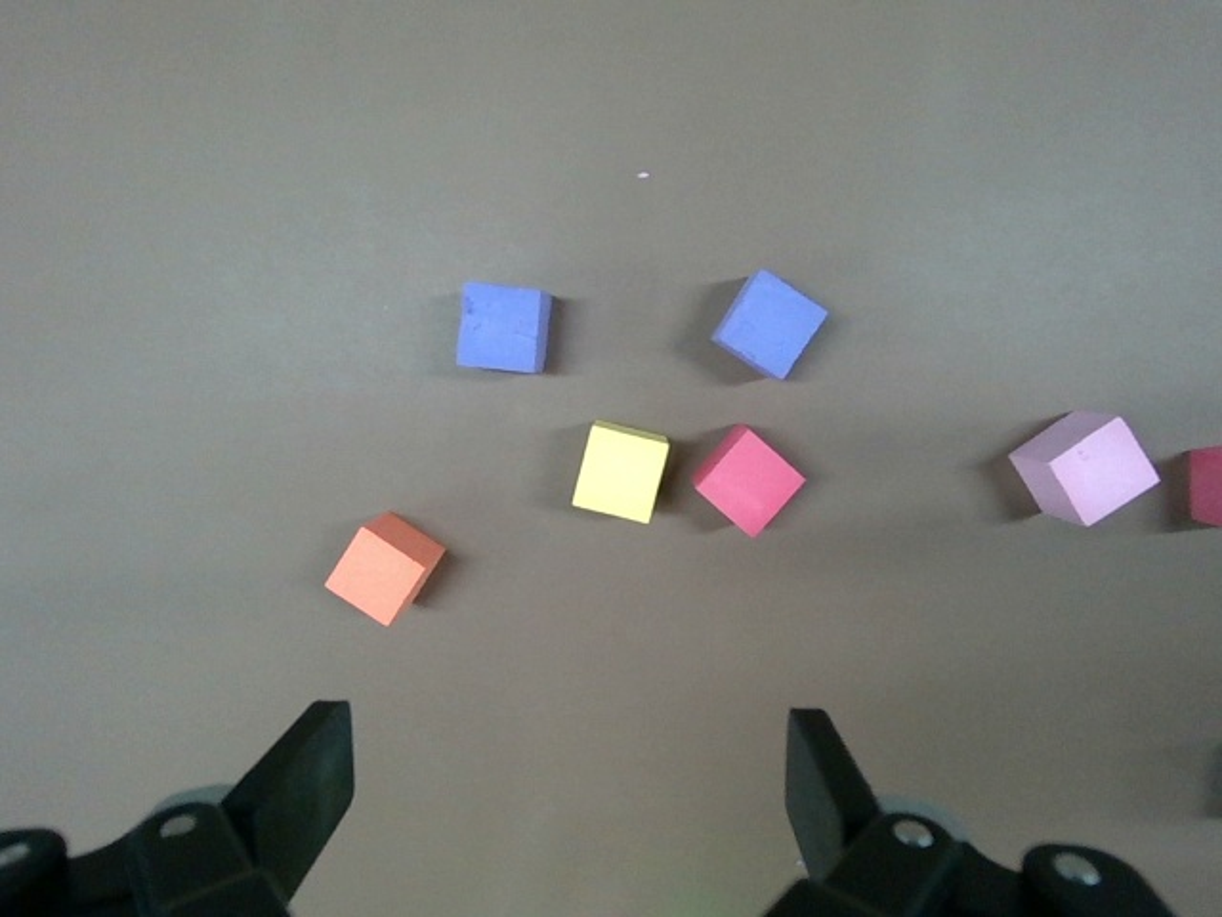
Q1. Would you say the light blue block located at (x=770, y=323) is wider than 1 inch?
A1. yes

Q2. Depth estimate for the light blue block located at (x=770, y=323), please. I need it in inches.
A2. 21.4

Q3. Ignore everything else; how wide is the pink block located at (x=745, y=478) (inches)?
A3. 2.6

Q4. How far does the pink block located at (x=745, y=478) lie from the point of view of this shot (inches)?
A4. 22.1

